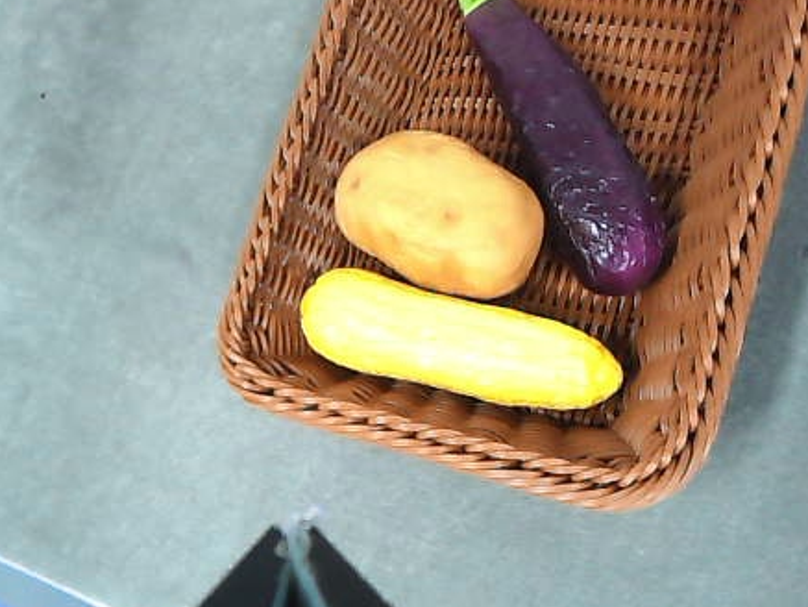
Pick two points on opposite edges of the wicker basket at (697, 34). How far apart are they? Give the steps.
Real size ≈ 19.3 cm
Edge pixels: (290, 107), (768, 238)
Apparent size = √((768 − 290)² + (238 − 107)²) = 496 px
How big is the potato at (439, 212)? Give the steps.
Real size ≈ 8.5 cm
Edge pixels: (353, 157), (529, 270)
Apparent size = √((529 − 353)² + (270 − 157)²) = 209 px
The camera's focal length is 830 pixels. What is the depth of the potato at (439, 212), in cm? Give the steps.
Depth = focal length × real size ÷ apparent size = 830 × 8.5 ÷ 209 = 33.8 cm
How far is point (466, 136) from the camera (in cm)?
38.7
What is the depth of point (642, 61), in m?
0.370
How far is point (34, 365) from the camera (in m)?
0.451
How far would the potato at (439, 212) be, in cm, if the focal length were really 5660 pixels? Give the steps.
Depth = focal length × real size ÷ apparent size = 5660 × 8.5 ÷ 209 = 230.2 cm
